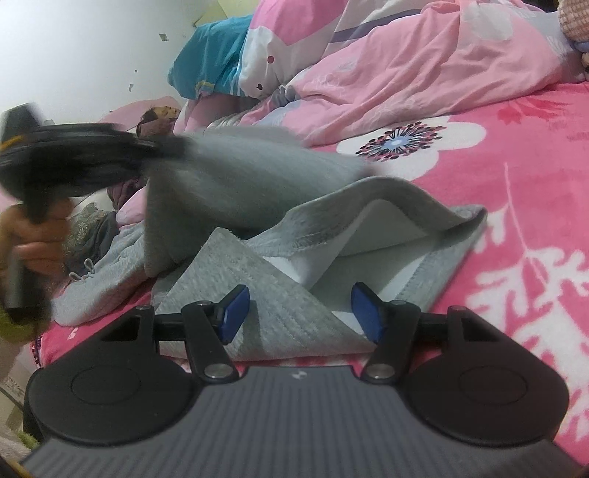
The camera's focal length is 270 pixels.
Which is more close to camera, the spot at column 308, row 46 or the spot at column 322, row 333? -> The spot at column 322, row 333.
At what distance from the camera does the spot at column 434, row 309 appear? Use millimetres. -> 118 mm.
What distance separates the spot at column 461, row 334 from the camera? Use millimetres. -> 67 mm.
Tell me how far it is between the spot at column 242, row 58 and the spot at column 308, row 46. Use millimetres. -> 221 mm.
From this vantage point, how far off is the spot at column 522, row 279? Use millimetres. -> 99 mm.
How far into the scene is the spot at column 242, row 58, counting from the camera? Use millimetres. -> 681 mm.
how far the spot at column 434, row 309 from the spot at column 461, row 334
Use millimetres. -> 54 mm.
